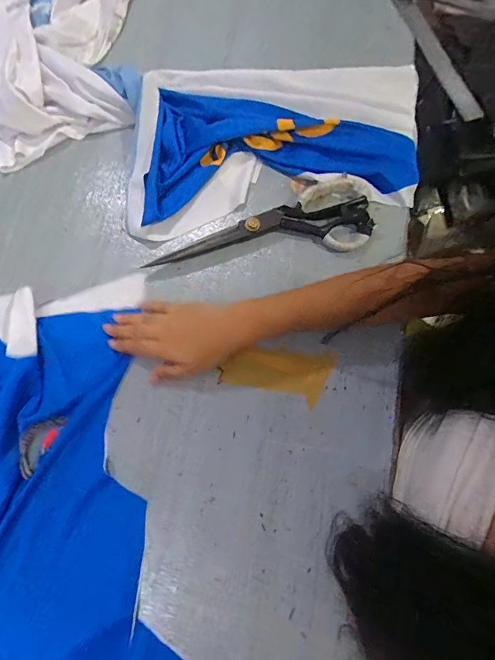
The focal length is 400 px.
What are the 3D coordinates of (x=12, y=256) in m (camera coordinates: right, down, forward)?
(-0.304, -0.096, 0.513)

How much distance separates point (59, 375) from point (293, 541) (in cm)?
31.1

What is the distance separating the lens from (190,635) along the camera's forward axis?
38.9 cm

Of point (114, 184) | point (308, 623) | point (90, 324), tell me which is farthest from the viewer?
point (114, 184)

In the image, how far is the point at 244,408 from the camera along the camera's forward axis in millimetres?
443

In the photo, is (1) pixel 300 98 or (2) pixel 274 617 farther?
(1) pixel 300 98

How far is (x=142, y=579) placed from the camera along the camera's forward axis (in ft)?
1.31

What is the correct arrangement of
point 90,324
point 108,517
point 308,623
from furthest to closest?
point 90,324, point 108,517, point 308,623

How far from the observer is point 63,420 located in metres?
0.44

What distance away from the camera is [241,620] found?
394 millimetres

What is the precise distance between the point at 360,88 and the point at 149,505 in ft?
1.90

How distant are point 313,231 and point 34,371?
370 mm

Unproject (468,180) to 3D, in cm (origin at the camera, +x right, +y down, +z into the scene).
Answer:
(50.5, -34.2, 90.3)

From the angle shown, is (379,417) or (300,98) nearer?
(379,417)

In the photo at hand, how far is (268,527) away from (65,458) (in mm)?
233

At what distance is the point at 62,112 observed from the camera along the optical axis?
55.8 centimetres

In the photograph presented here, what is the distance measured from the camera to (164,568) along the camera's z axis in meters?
0.41

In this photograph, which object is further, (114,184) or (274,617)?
(114,184)

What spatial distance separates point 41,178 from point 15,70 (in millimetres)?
155

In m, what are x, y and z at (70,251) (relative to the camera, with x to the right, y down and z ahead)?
(-0.228, -0.102, 0.511)

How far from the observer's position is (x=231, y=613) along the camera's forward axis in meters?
0.40

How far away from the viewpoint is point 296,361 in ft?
1.50

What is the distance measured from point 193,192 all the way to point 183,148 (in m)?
0.06
